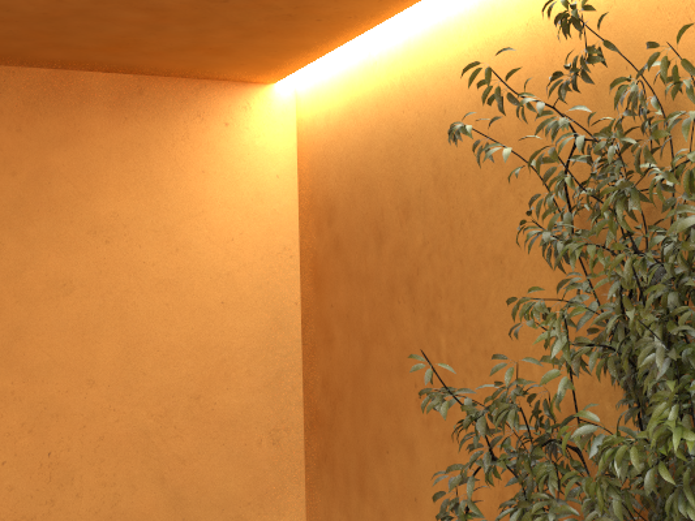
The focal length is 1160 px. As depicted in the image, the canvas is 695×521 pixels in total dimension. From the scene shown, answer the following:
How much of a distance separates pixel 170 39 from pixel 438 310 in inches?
72.4

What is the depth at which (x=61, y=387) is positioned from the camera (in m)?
6.14

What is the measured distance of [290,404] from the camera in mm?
6606

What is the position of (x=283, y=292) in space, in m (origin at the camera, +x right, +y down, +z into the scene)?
(-0.36, 0.18, 6.62)

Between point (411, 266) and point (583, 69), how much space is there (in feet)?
6.02

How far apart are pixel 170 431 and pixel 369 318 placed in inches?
54.3

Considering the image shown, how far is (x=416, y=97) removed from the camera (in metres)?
5.24

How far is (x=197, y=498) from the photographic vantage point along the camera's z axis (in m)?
6.38

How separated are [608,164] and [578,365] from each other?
639 mm

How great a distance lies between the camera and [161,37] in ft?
18.1

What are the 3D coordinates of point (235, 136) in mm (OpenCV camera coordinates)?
(-621, -695, 6563)

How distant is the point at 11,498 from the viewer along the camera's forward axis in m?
6.02

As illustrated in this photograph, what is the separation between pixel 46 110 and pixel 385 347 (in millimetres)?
2198

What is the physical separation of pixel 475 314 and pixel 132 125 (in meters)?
2.51

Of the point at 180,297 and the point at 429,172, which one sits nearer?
the point at 429,172

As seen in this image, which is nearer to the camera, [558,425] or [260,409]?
[558,425]

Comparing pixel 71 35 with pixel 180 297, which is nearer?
pixel 71 35

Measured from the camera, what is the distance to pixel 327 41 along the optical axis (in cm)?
562

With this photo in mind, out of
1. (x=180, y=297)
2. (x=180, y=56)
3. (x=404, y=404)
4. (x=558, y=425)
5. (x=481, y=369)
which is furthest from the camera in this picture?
(x=180, y=297)

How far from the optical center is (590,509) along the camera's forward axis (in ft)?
10.7

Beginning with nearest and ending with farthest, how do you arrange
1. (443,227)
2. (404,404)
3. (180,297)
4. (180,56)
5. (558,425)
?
(558,425)
(443,227)
(404,404)
(180,56)
(180,297)

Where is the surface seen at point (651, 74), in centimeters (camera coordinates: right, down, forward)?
(97, -59, 364)

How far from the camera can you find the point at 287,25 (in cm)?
531
